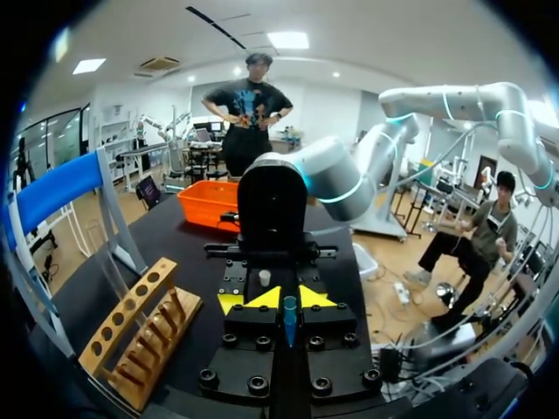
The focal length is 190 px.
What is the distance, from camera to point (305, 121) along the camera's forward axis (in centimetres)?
454.9

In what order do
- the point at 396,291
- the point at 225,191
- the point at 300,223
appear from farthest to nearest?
the point at 396,291, the point at 225,191, the point at 300,223

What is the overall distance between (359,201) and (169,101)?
620.5cm

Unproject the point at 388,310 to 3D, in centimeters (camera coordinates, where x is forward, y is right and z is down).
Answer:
(111.6, 74.2, 68.5)

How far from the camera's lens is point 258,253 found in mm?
184

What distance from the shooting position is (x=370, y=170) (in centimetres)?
35.1

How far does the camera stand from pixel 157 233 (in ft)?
1.410

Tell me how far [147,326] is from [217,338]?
0.118 m

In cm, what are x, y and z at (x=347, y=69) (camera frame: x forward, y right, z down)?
(274.9, 120.1, -306.0)

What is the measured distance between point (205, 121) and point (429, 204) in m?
6.691

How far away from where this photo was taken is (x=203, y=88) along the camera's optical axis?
4.473 meters

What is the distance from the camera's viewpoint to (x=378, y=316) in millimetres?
1072

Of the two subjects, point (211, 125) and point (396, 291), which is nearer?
point (396, 291)

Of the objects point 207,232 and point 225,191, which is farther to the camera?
point 225,191

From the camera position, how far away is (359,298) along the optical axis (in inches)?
12.94

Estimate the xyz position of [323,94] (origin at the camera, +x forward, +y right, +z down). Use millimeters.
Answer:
(4141, 944, -3341)

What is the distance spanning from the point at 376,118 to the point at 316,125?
1.746 m

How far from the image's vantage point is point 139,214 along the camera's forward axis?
1.896 m

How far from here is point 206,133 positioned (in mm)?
2342

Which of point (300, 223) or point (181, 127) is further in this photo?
point (181, 127)

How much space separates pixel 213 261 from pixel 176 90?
638.7cm

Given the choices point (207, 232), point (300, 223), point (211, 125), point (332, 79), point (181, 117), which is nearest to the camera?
point (300, 223)

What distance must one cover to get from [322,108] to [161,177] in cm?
427.9
